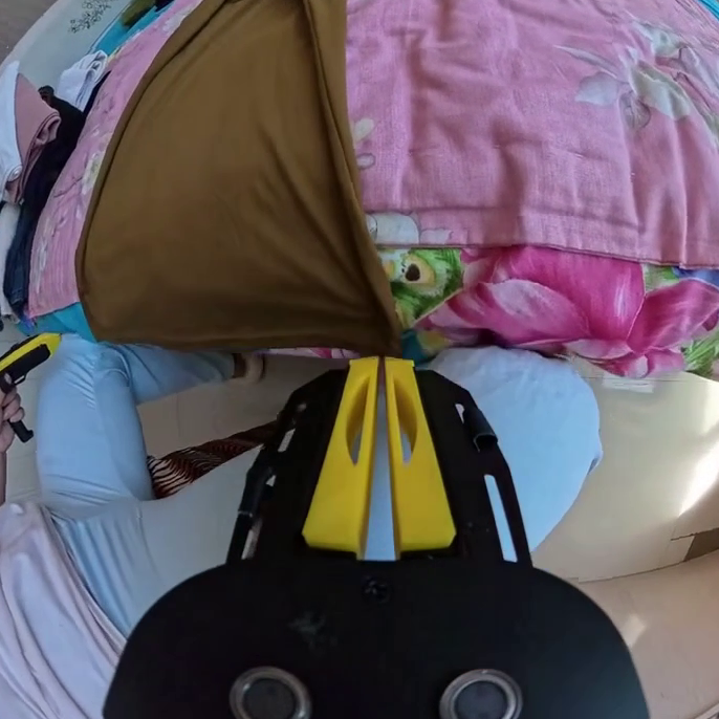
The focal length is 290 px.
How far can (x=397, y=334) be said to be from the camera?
0.713 ft

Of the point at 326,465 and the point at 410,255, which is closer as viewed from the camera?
the point at 326,465

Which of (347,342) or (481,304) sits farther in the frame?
(347,342)

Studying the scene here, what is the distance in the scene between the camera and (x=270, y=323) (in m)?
0.26

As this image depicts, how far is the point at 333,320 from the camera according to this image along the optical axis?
23.8cm

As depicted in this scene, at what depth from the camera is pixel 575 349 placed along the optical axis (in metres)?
0.17

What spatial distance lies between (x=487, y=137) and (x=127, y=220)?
1.076 feet

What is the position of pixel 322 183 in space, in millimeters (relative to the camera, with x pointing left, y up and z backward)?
(27, 120, -181)

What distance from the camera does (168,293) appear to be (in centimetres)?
26.0

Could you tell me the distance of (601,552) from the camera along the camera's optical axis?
0.59 meters

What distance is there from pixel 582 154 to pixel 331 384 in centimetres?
20.2

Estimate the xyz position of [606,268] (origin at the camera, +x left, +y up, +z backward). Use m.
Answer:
(-0.158, 0.059, -0.142)

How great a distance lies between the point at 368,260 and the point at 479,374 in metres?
0.10

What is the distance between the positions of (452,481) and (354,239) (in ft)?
0.54

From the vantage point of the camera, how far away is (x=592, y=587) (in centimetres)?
59.1

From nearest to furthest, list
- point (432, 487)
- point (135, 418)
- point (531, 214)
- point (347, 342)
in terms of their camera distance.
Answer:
point (432, 487), point (531, 214), point (347, 342), point (135, 418)

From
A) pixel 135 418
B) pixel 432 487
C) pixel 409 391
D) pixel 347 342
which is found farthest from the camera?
pixel 135 418

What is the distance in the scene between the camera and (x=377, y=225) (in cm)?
18.5

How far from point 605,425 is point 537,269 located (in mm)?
720

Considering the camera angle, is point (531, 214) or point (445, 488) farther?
point (531, 214)

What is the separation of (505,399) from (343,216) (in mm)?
159

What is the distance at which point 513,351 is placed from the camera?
0.611ft

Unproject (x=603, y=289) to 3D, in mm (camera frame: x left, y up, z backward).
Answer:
(-155, 45, -144)
